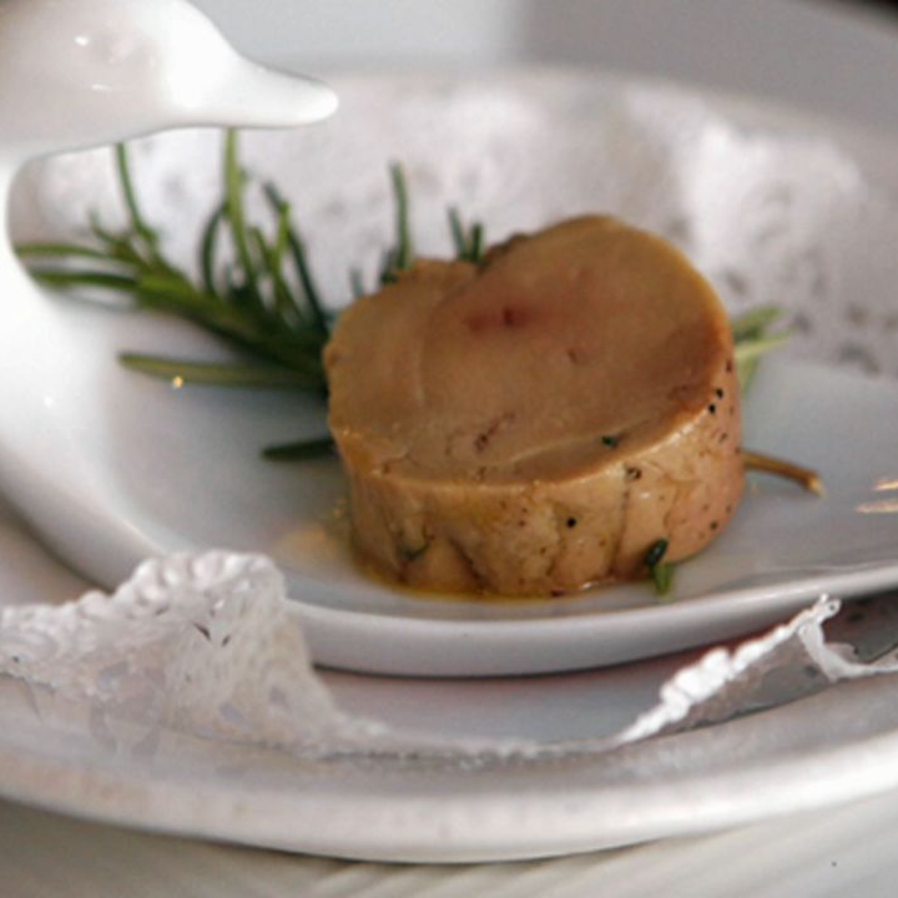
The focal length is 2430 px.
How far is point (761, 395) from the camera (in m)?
0.26
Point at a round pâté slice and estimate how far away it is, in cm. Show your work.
Position in the image: (538, 414)
Opposite edges: (343, 462), (732, 363)
Size in the image = sqrt((732 - 343)**2 + (462 - 363)**2) = 401 px
Real size ~ 3.9 cm
Distance from the camera = focal length * real size / size in the image = 2430 * 3.9 / 401 = 23.6 cm
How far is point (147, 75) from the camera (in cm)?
23.4
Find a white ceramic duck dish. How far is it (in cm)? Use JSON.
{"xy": [206, 442], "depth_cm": 25.7}
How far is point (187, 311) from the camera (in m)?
0.27
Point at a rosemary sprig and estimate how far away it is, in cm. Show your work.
Position in the image: (286, 297)
Opposite edges: (24, 246), (816, 477)
Size in the image = sqrt((816 - 24)**2 + (477 - 246)**2) = 825 px
Real size ~ 9.1 cm
Distance from the camera = focal length * real size / size in the image = 2430 * 9.1 / 825 = 26.8 cm
